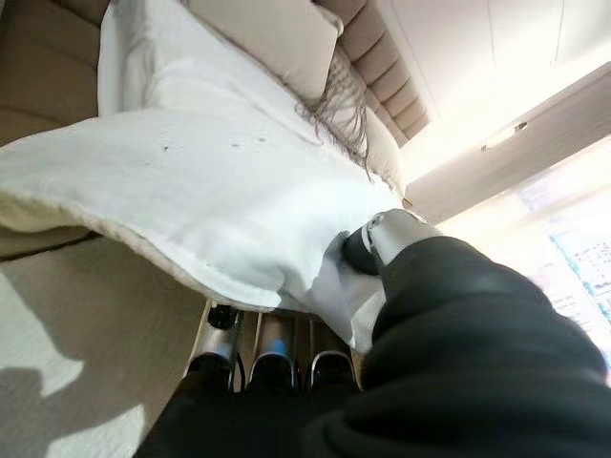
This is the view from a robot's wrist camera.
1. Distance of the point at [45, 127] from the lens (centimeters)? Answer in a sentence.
The point at [45, 127] appears at a camera distance of 41.9 centimeters.
